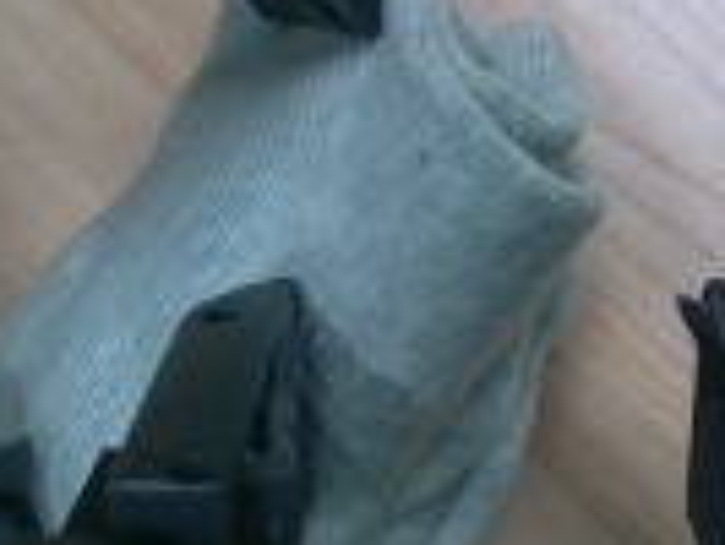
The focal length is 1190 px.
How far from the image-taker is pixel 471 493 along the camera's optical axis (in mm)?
103

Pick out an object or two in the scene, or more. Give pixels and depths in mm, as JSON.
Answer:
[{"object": "sock", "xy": [389, 269], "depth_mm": 93}]

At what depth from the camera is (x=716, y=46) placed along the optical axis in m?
0.13

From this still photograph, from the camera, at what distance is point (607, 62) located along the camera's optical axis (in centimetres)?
13.5

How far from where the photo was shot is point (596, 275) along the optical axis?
5.05 inches

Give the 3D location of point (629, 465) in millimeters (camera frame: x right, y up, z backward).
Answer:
(28, -20, -121)

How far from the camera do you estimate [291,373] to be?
0.08 m

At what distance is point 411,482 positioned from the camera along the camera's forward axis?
9.7 centimetres

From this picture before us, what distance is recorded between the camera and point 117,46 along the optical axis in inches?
6.08

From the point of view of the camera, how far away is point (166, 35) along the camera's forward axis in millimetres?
153

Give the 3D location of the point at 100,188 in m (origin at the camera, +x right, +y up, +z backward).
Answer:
(-0.032, 0.010, -0.148)
